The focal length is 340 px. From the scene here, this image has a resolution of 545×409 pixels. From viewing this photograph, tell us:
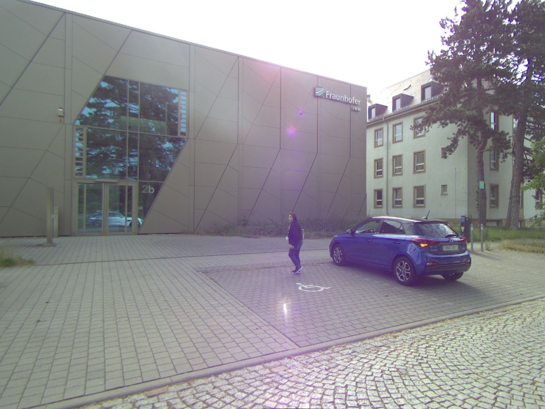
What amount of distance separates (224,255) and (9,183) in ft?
35.4

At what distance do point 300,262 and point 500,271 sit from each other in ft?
17.5

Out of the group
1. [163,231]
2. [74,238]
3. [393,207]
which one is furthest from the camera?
[393,207]

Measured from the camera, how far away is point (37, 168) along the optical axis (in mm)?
15396

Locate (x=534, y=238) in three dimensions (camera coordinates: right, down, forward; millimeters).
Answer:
(13111, 1607, 15895)

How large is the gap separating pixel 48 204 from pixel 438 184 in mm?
30624

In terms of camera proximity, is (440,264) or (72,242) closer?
(440,264)

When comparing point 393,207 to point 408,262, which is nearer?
point 408,262

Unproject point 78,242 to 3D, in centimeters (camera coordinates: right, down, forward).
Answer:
(-716, 135, 1294)

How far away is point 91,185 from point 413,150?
97.4 ft

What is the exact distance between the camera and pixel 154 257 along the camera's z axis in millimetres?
9958

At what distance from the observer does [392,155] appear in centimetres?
3693

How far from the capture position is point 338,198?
22.7 m

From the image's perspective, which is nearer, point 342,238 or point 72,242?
point 342,238

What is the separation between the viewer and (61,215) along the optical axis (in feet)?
51.8

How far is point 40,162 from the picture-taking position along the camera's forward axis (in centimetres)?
1547

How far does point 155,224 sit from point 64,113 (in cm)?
626

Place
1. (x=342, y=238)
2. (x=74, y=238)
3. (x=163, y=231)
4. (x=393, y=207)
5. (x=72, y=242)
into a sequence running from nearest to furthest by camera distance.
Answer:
1. (x=342, y=238)
2. (x=72, y=242)
3. (x=74, y=238)
4. (x=163, y=231)
5. (x=393, y=207)

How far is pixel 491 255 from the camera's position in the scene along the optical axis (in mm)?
11340

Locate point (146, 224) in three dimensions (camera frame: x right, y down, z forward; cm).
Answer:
(-631, 98, 1734)

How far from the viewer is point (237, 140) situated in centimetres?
1952

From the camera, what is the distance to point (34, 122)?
15.4m

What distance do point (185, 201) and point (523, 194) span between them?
3433 cm
